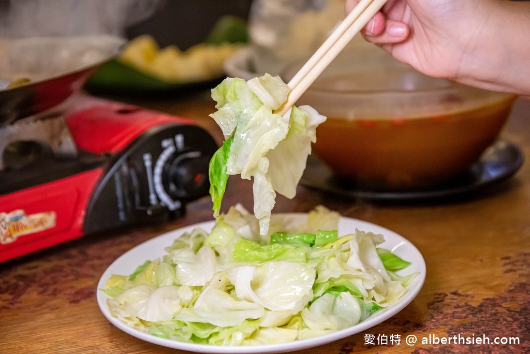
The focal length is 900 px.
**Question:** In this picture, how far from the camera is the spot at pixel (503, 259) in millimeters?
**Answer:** about 692 mm

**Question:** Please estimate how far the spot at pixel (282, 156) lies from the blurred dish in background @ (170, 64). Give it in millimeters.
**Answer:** about 549 mm

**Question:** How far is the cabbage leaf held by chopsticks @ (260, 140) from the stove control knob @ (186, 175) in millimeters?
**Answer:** about 173 mm

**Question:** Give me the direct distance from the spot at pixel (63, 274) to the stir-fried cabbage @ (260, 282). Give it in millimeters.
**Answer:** about 198 mm

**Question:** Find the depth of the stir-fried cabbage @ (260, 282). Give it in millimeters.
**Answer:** about 600 mm

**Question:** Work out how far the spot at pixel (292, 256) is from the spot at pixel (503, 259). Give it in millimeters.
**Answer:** about 183 mm

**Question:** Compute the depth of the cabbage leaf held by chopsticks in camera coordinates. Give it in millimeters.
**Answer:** about 601 mm

